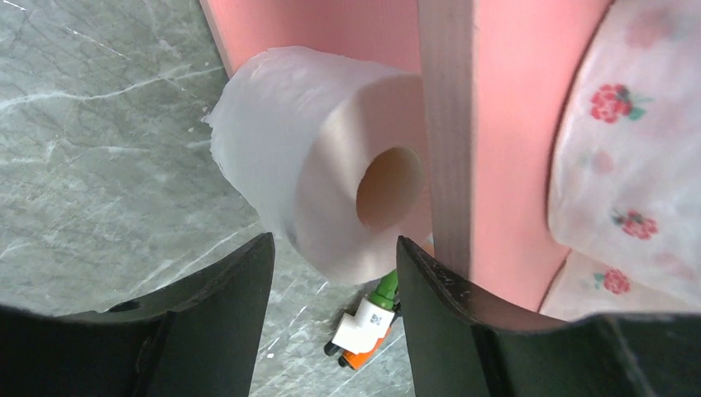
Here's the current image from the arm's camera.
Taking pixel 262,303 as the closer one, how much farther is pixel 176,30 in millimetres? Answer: 74
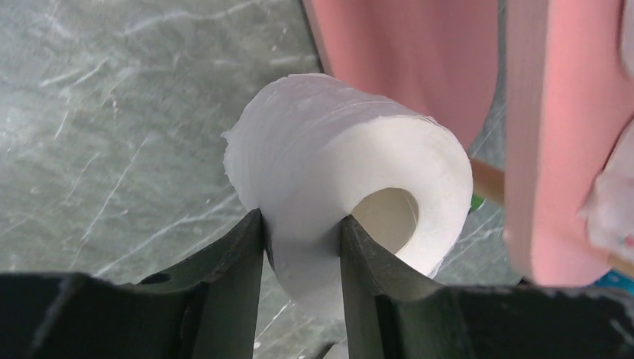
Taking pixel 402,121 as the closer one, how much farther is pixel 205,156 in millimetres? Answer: 139
